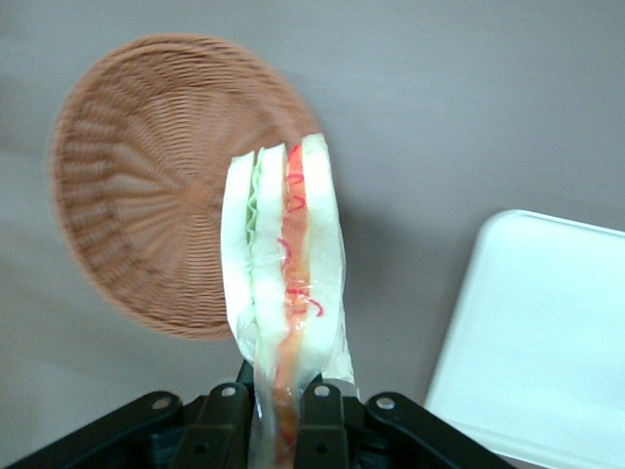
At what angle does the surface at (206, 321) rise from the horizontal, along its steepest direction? About 58°.
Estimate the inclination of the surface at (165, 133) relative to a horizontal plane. About 2°.
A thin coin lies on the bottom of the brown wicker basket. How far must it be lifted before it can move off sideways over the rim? About 4.5 cm.
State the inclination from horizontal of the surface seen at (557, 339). About 0°.
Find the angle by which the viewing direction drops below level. About 75°.
